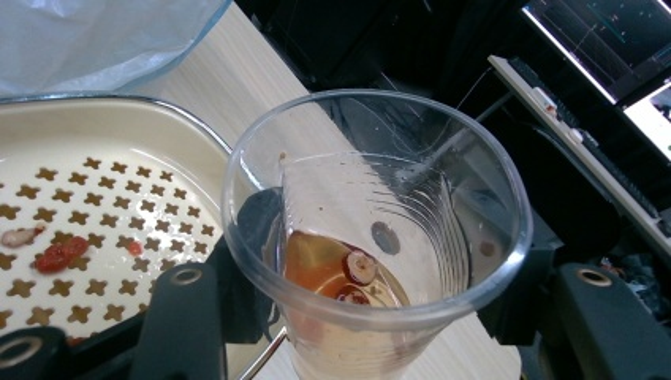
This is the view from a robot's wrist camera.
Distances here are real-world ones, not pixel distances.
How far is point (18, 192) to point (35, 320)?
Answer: Approximately 5.5 centimeters.
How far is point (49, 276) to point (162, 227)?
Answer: Approximately 4.7 centimeters.
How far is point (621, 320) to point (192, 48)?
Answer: Approximately 27.1 centimeters.
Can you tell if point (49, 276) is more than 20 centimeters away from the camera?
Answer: no
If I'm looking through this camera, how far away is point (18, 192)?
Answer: I'd say 14.0 centimeters.
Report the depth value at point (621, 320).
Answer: It's about 5.5 centimeters away.
